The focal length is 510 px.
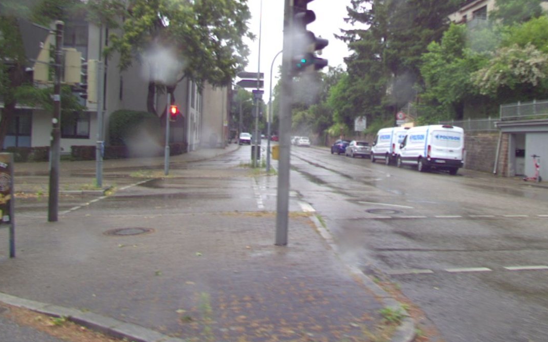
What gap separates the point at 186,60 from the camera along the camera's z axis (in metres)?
30.6

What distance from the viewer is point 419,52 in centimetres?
4153

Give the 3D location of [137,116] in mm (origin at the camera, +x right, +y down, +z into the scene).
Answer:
(-8217, -3229, 31269)

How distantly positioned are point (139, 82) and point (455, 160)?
22.9m

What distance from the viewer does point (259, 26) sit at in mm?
26755

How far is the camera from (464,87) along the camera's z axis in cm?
2965

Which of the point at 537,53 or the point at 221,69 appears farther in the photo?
the point at 221,69

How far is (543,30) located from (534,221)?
2500cm

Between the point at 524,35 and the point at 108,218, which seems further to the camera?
the point at 524,35

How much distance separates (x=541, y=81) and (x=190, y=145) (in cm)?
2802

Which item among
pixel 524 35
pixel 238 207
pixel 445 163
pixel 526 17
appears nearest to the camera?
pixel 238 207

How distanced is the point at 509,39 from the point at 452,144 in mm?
10054

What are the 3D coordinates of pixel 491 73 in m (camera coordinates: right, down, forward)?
(11.88, -5.18, 27.09)

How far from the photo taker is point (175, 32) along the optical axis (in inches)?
1078

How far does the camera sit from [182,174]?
2386 centimetres

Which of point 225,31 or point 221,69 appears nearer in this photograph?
point 225,31

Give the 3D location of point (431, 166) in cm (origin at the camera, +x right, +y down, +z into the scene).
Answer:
(815, -22, 2616)

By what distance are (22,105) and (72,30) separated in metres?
6.54

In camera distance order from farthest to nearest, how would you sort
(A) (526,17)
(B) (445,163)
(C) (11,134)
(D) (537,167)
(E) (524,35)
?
(A) (526,17) > (C) (11,134) > (E) (524,35) > (B) (445,163) > (D) (537,167)

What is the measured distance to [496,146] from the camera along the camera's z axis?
27184mm

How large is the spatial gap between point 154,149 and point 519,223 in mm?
27089

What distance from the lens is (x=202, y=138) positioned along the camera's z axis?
5598 cm

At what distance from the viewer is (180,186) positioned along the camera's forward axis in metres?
17.7
